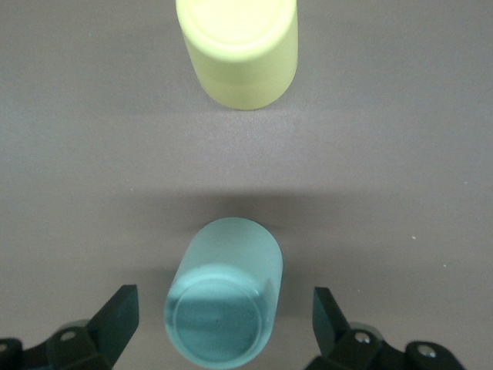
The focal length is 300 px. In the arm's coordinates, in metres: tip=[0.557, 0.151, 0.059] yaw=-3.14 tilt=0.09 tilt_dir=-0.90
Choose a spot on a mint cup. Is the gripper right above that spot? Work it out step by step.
Mint cup: pixel (223, 301)
Spot straight below the gripper: (228, 294)
Offset right in the image ≈ -0.001 m
Offset up in the image ≈ 0.005 m (as if seen from straight overhead; perspective puts the point's pixel below the landing spot)
Image right, in the arm's axes = (cos(yaw), sin(yaw)) = (cos(-3.14), sin(-3.14)) = (-1.000, -0.002)
Image up, in the arm's axes = (-sin(yaw), cos(yaw)) = (0.002, -1.000)
Move = offset right * image right + offset up * image up = -0.001 * (-1.000, -0.002) + 0.005 * (0.002, -1.000) = (0.001, -0.005) m
Goal = tip + move = (0.557, 0.151) + (0.001, -0.005) = (0.558, 0.146) m
Length of the move = sqrt(0.001^2 + (-0.005)^2) = 0.005 m
Lined up (within 0.02 m)? 0.005 < 0.02, so yes
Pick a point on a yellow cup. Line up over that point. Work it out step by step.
Yellow cup: pixel (238, 47)
Spot straight below the gripper: (228, 294)
Offset right in the image ≈ 0.008 m
Offset up in the image ≈ 0.126 m
Image right, in the arm's axes = (cos(yaw), sin(yaw)) = (cos(-3.14), sin(-3.14)) = (-1.000, -0.002)
Image up, in the arm's axes = (-sin(yaw), cos(yaw)) = (0.002, -1.000)
Move = offset right * image right + offset up * image up = 0.008 * (-1.000, -0.002) + 0.126 * (0.002, -1.000) = (-0.008, -0.126) m
Goal = tip + move = (0.557, 0.151) + (-0.008, -0.126) = (0.549, 0.025) m
Length of the move = sqrt((-0.008)^2 + (-0.126)^2) = 0.126 m
Lined up before moving (within 0.02 m)? 0.126 >= 0.02, so no
